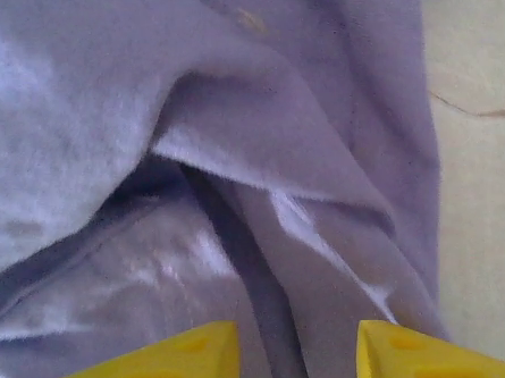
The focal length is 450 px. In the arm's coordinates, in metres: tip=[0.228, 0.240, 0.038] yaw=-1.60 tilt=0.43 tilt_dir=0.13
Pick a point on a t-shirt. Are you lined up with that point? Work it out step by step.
T-shirt: pixel (102, 73)
Where the gripper would land: (301, 315)
Gap right in the picture ≈ -0.031 m
Gap up in the picture ≈ 0.053 m
Picture right, in the arm's axes = (cos(yaw), sin(yaw)) = (cos(-1.60), sin(-1.60)) = (-0.029, -1.000)
Picture up, in the arm's axes = (-sin(yaw), cos(yaw)) = (1.000, -0.029)
Move = gap right × picture right + gap up × picture up = -0.031 × (-0.029, -1.000) + 0.053 × (1.000, -0.029) = (0.054, 0.029) m
Goal = tip + move = (0.228, 0.240) + (0.054, 0.029) = (0.282, 0.269) m
Distance to move = √(0.054² + 0.029²) = 0.061 m
Lined up (within 0.02 m)? 0.061 ≥ 0.02, so no
